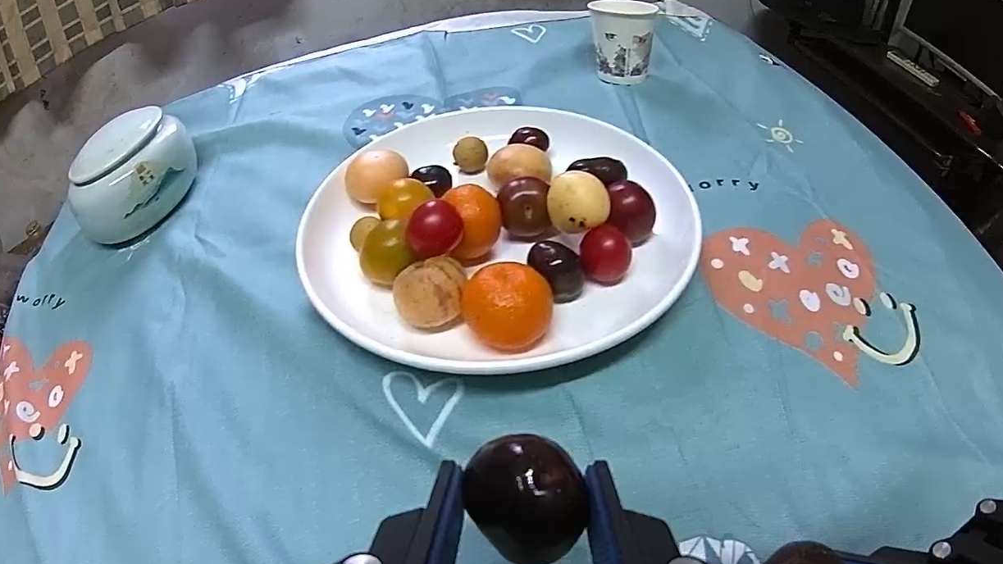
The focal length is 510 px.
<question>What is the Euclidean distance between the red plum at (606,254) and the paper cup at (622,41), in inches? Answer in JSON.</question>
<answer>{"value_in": 11.3}</answer>
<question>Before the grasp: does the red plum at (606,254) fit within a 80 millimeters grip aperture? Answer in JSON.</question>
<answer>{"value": true}</answer>
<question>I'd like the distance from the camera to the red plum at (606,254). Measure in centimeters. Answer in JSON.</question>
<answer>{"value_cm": 28.0}</answer>
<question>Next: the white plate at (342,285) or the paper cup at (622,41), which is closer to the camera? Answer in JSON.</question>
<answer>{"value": "white plate"}</answer>
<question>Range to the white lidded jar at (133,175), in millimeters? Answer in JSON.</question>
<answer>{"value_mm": 308}</answer>
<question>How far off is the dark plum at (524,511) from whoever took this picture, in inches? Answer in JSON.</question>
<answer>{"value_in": 4.2}</answer>
